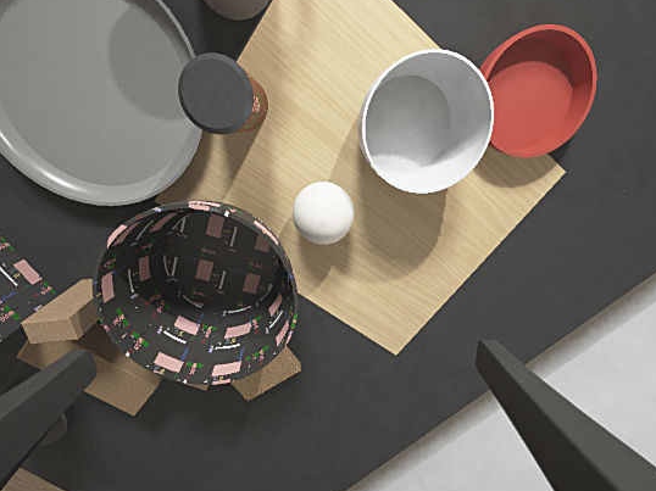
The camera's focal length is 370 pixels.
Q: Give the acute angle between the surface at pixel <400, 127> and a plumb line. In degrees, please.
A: approximately 90 deg
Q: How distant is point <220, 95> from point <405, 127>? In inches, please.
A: approximately 8.4 in
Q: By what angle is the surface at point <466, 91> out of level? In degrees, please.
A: approximately 84 deg
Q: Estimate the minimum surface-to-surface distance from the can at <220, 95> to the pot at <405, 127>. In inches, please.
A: approximately 3.5 in
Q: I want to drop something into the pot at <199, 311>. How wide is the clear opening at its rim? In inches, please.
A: approximately 7.0 in
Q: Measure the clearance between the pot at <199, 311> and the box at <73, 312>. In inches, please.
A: approximately 1.3 in
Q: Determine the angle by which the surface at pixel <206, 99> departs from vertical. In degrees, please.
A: approximately 90 deg
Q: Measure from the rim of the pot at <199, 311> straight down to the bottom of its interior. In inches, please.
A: approximately 4.4 in
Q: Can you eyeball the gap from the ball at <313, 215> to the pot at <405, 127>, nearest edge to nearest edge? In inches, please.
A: approximately 1.4 in
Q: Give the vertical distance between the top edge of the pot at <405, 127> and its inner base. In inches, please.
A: approximately 3.0 in
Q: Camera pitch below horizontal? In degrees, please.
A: approximately 72 deg
